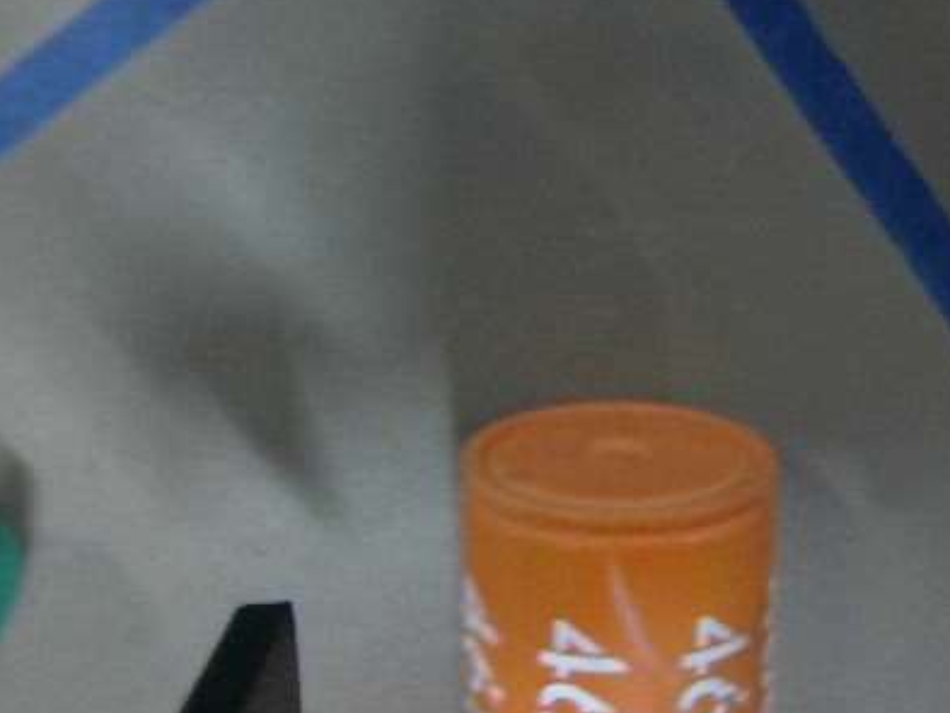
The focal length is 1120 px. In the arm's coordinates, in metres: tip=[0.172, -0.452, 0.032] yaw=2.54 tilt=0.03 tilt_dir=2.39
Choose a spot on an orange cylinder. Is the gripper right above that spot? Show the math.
Orange cylinder: pixel (615, 607)
Going straight down, the gripper lands at: (630, 623)
Offset right in the picture ≈ -0.003 m
Offset up in the picture ≈ 0.006 m
Picture right, in the arm's axes = (cos(yaw), sin(yaw)) = (cos(2.54), sin(2.54)) = (-0.824, 0.566)
Picture up, in the arm's axes = (-sin(yaw), cos(yaw)) = (-0.566, -0.824)
Move = offset right * picture right + offset up * picture up = -0.003 * (-0.824, 0.566) + 0.006 * (-0.566, -0.824) = (-0.001, -0.007) m
New position = tip + move = (0.172, -0.452) + (-0.001, -0.007) = (0.171, -0.459) m
Distance to move = sqrt((-0.001)^2 + (-0.007)^2) = 0.007 m
Lined up (within 0.02 m)? 0.007 < 0.02, so yes
